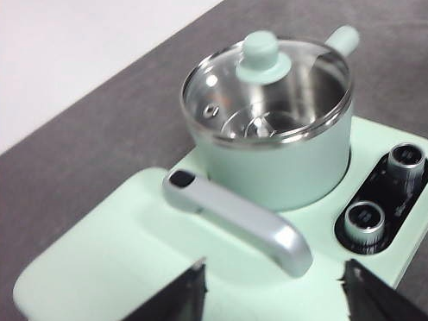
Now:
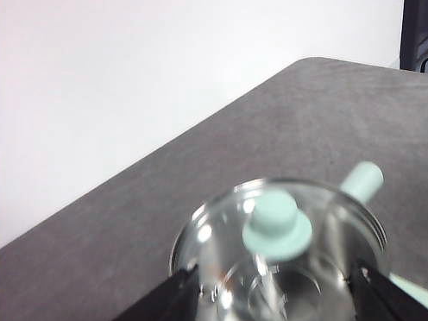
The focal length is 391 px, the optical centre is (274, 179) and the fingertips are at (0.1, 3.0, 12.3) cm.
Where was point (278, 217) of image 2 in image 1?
[262, 48]
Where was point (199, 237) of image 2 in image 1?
[207, 82]
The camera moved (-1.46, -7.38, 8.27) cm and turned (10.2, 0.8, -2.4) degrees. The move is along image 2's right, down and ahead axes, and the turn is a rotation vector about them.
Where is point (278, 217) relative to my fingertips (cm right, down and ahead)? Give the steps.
In image 1: (262, 48)
Lens distortion: small
Without the rotation = (262, 48) rotated by (-10.2, -0.8, 2.4) degrees = (261, 121)
Disparity in y = 121 - 217 = -96 px
Pixels from centre = 121 - 179 = -58 px
Depth = (focal length * move down - pixels from centre * move ahead) / disparity = (391 * (-7.38) - (-58) * 8.27) / (-96) = (-2885.58 - (-479.66)) / (-96) = -2405.92 / (-96) = 25.1 cm
Right of the camera = (x - centre x) * depth / focal length = (278 - 274) * 25.1 / 391 = 0.3 cm
Down from the camera = (y - centre y) * depth / focal length = (217 - 179) * 25.1 / 391 = 2.4 cm
Offset = (right, down, depth) - fingertips = (0.3, 2.4, 25.1) - (0.1, 3.0, 12.3) = (0.2, -0.6, 12.8) cm
Would closing now pinch that exact spot? no
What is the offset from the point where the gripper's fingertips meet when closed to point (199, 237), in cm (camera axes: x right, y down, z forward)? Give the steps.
In image 1: (207, 82)
Lens distortion: small
Without the rotation = (207, 82) rotated by (-10.2, -0.8, 2.4) degrees = (206, 151)
Disparity in y = 151 - 237 = -86 px
Pixels from centre = 151 - 179 = -28 px
Depth = (focal length * move down - pixels from centre * move ahead) / disparity = (391 * (-7.38) - (-28) * 8.27) / (-86) = (-2885.58 - (-231.56)) / (-86) = -2654.02 / (-86) = 30.9 cm
Right of the camera = (x - centre x) * depth / focal length = (199 - 274) * 30.9 / 391 = -5.9 cm
Down from the camera = (y - centre y) * depth / focal length = (237 - 179) * 30.9 / 391 = 4.6 cm
Offset = (right, down, depth) - fingertips = (-5.9, 4.6, 30.9) - (0.1, 3.0, 12.3) = (-6.0, 1.6, 18.6) cm
Would closing now pinch that exact spot? no
